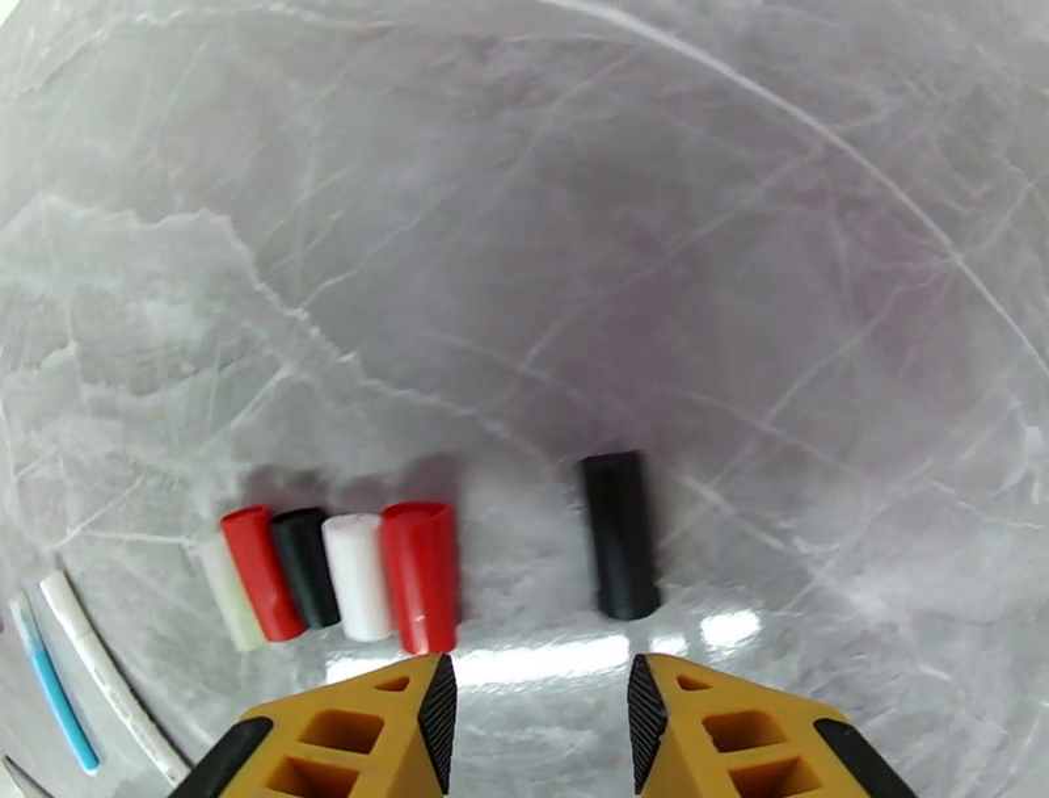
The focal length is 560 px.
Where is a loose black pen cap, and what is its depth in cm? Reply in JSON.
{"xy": [619, 532], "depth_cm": 12.4}
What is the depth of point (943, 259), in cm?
11.3
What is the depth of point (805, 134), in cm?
11.5
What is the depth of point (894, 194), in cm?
11.3
